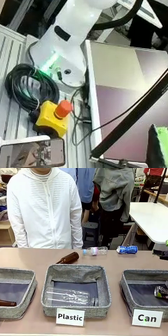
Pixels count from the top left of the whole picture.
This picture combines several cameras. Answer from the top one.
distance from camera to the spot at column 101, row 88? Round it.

~102 centimetres

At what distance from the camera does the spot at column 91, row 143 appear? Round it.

~85 centimetres

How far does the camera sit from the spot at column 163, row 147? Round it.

~13 centimetres

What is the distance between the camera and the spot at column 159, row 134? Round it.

~13 centimetres

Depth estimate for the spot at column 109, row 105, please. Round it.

~97 centimetres

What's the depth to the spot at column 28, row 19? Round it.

~244 centimetres

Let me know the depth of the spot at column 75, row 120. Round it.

~93 centimetres

